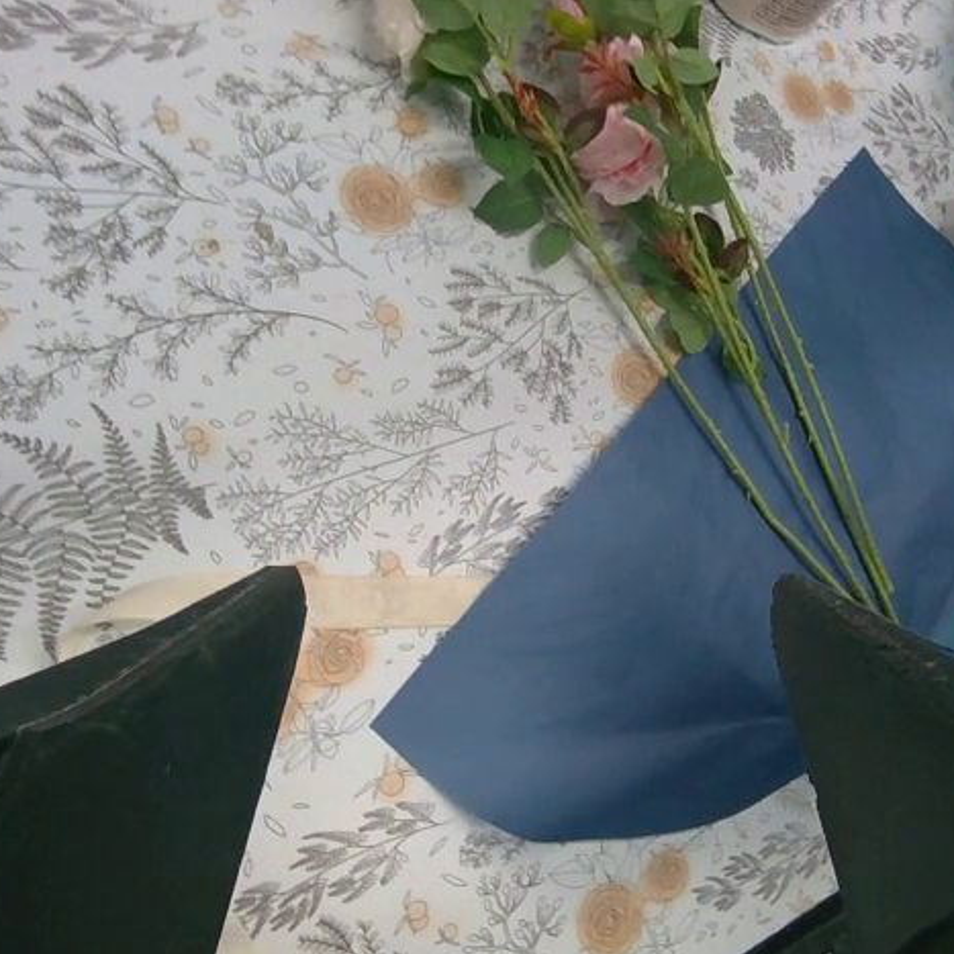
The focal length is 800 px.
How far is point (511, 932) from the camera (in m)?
0.395
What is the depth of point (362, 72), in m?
0.441
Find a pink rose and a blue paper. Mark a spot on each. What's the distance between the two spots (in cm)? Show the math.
Pink rose: pixel (624, 162), depth ≈ 45.6 cm
Blue paper: pixel (601, 699), depth ≈ 43.7 cm
Difference in the image plane ≈ 30.2 cm
Depth difference = 45.6 - 43.7 = 1.9 cm
Total distance = √(difference in the image plane² + depth difference²) = √(30.2² + 1.9²) = 30.3 cm
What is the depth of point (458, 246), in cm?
44.8
